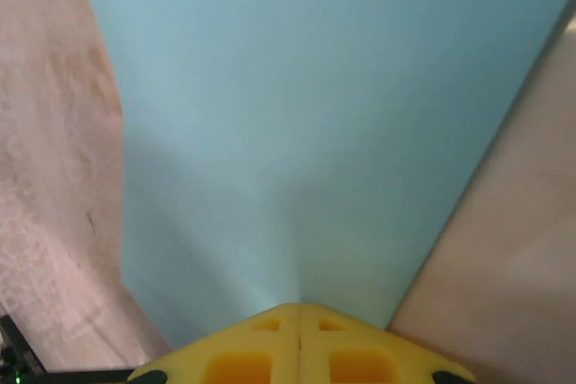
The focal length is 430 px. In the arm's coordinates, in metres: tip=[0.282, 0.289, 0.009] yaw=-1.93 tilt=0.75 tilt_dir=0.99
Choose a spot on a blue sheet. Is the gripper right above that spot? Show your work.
Blue sheet: at (323, 59)
Going straight down, the gripper lands at: (305, 322)
Offset right in the picture ~ 0.006 m
Offset up in the picture ~ 0.057 m
Picture right, in the arm's axes = (cos(yaw), sin(yaw)) = (cos(-1.93), sin(-1.93)) = (-0.352, -0.936)
Picture up, in the arm's axes = (-sin(yaw), cos(yaw)) = (0.936, -0.352)
Move = offset right * picture right + offset up * picture up = 0.006 * (-0.352, -0.936) + 0.057 * (0.936, -0.352) = (0.051, -0.026) m
Goal = tip + move = (0.282, 0.289) + (0.051, -0.026) = (0.333, 0.263) m
Length of the move = sqrt(0.051**2 + (-0.026)**2) = 0.057 m
Lined up (within 0.02 m)? 0.057 >= 0.02, so no
